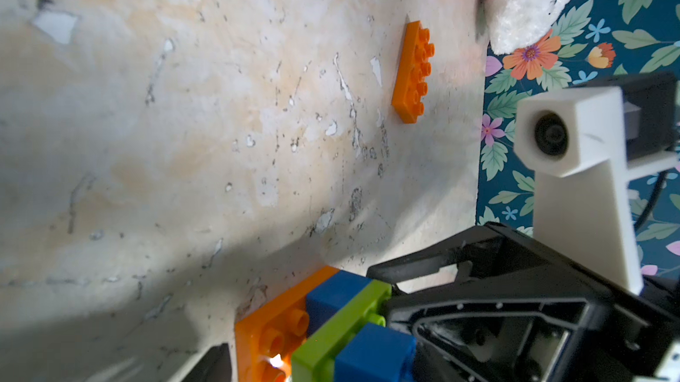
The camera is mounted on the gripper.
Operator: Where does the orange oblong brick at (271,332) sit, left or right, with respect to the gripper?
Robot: left
